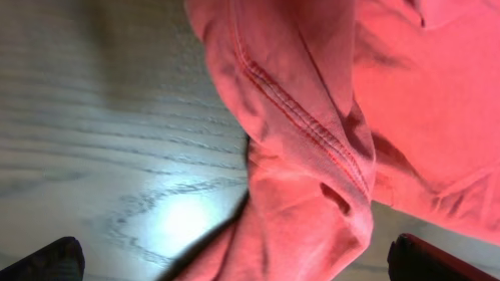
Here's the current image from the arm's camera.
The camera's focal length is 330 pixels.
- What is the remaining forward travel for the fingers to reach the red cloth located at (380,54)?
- The forward distance from the fingertips along the gripper's axis to the red cloth is 119mm.
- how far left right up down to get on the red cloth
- Getting the TCP in line with the red cloth takes 84mm to the right and 33mm up.
